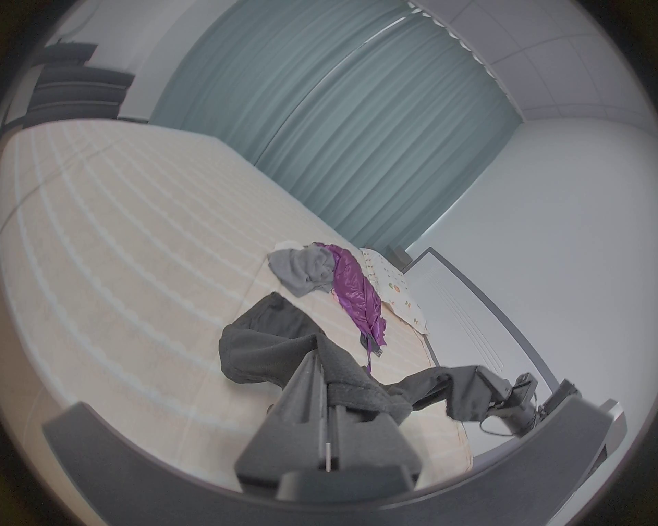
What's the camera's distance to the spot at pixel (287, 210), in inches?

38.0 inches

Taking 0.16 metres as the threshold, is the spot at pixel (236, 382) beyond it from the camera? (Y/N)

Y

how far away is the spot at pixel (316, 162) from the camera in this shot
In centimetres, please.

144.2 centimetres

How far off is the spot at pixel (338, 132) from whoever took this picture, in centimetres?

131.7 centimetres

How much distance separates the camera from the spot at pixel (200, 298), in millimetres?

276 millimetres

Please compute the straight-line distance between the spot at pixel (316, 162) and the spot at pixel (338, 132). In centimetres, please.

33.1 centimetres

